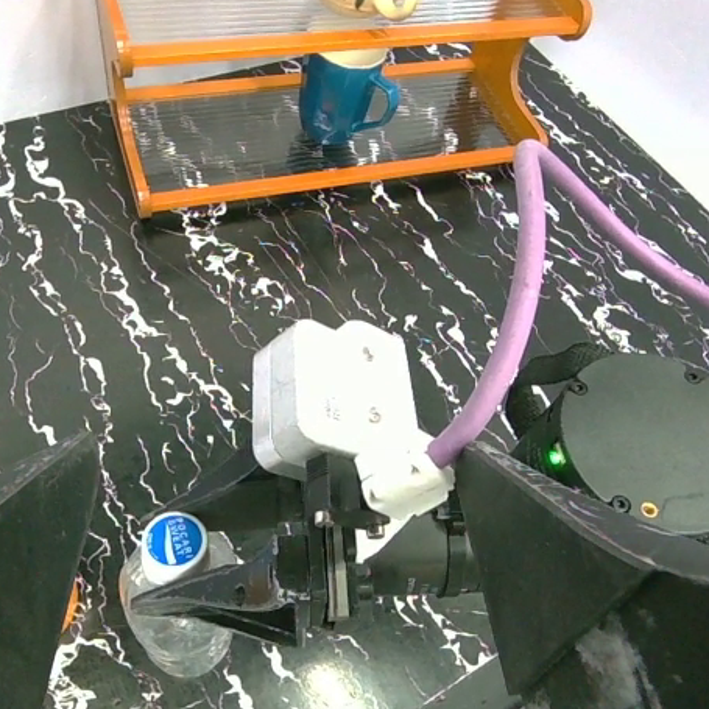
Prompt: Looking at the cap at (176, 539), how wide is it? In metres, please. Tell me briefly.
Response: To grasp the cap at (176, 539), the gripper must open about 0.029 m.

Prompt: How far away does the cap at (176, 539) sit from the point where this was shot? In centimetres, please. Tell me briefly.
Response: The camera sees the cap at (176, 539) at a depth of 27.1 cm.

